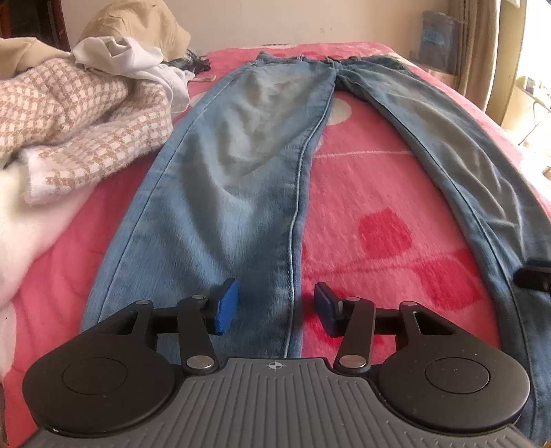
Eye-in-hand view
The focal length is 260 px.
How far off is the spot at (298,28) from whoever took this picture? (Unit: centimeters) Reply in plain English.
The distance between the lens and the spot at (298,28) is 104.0 cm.
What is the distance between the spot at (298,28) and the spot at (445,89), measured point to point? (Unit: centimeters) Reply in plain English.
Between the spot at (298,28) and the spot at (445,89), the distance is 103.5 cm.
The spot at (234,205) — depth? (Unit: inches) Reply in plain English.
The distance from the camera to the spot at (234,205) is 7.2 in.
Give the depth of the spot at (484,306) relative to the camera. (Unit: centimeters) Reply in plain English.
The spot at (484,306) has a depth from the camera of 12.7 cm.
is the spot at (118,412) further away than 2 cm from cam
Yes.
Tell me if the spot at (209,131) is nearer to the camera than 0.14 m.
No.
